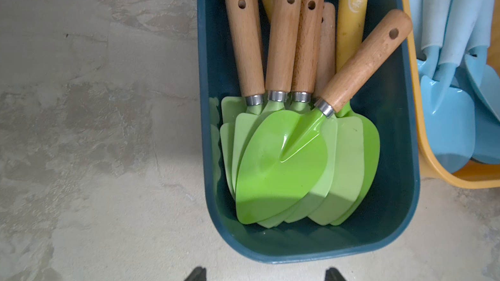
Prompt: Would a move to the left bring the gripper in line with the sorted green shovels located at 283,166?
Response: No.

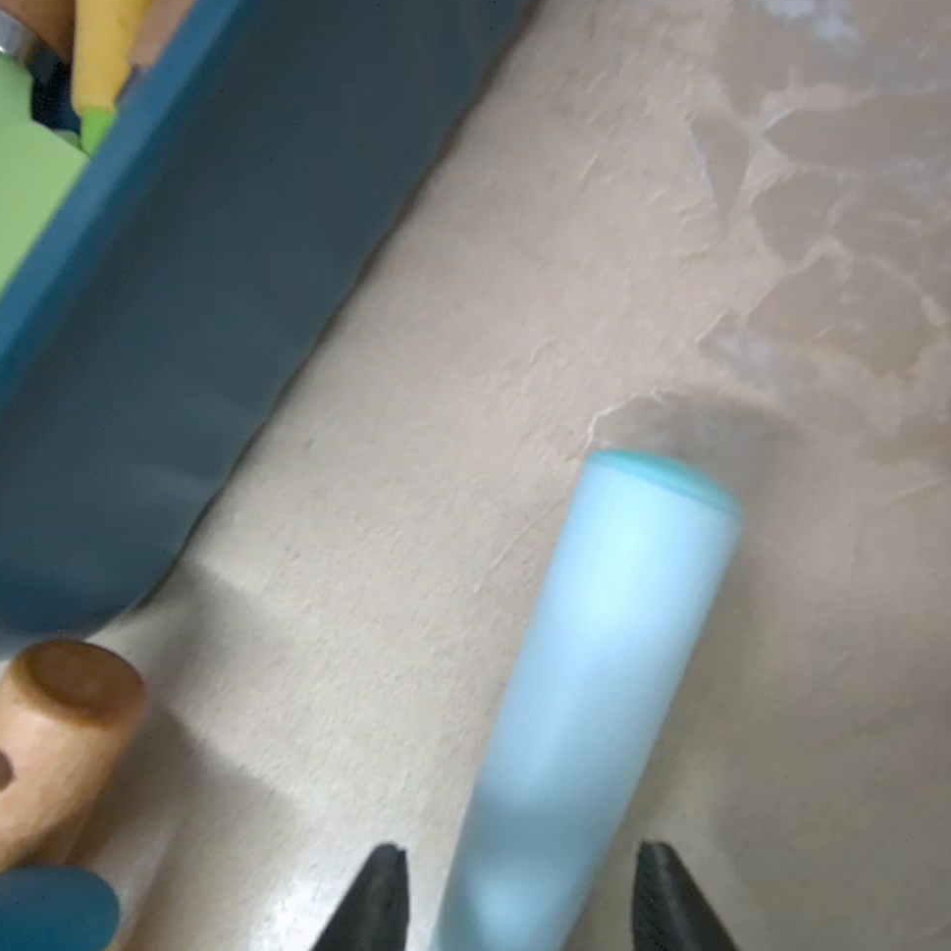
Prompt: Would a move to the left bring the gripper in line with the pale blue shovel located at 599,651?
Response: No.

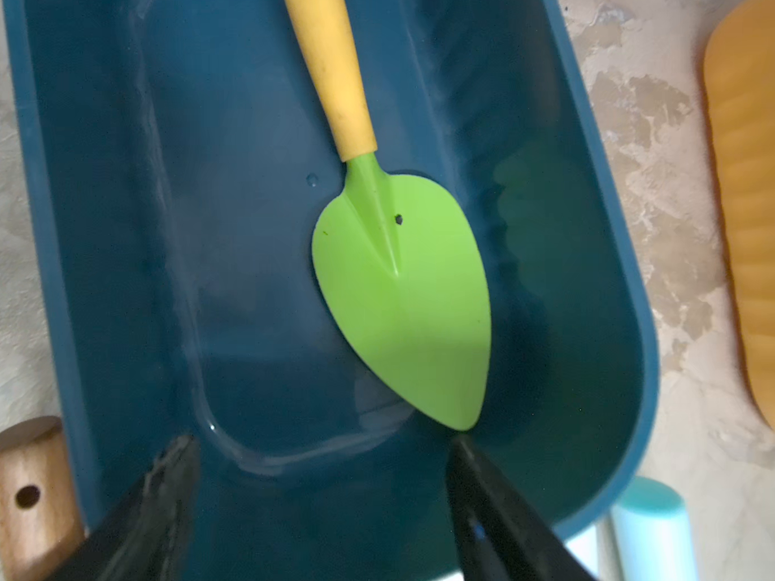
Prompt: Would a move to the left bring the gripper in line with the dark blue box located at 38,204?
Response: Yes.

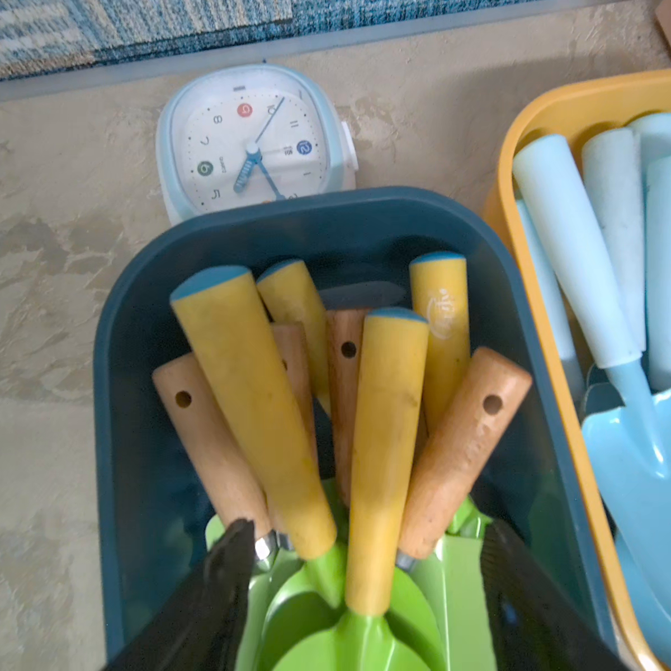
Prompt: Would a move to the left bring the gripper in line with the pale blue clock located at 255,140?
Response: Yes.

